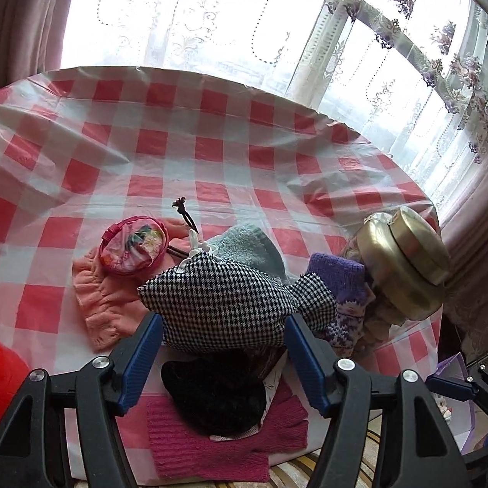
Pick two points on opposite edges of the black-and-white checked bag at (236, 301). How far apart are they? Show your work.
Physical size: about 7.0 cm
Edges: (233, 261), (241, 347)
Apparent size = sqrt((241 - 233)^2 + (347 - 261)^2) = 86 px
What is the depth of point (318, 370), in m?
0.073
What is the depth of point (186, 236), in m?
0.281
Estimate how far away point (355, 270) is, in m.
0.199
